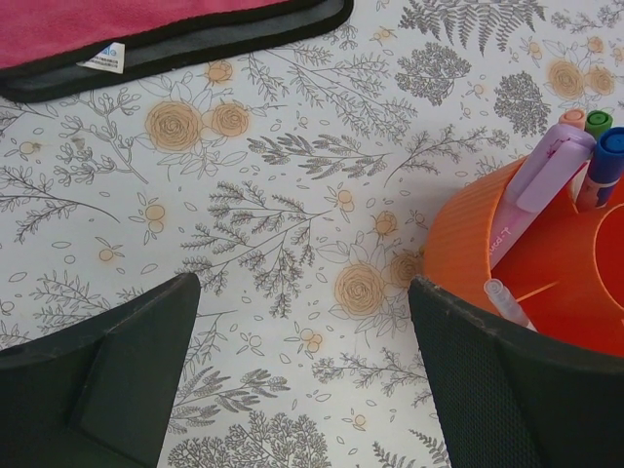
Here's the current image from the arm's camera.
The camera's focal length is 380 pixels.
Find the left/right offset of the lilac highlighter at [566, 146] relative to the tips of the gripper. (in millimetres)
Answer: Right by 128 mm.
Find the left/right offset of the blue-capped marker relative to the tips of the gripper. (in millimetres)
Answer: Right by 149 mm.
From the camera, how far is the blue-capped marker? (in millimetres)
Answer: 185 mm.
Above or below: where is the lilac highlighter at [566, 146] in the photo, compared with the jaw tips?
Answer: Above.
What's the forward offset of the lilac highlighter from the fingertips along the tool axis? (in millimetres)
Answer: 70 mm.
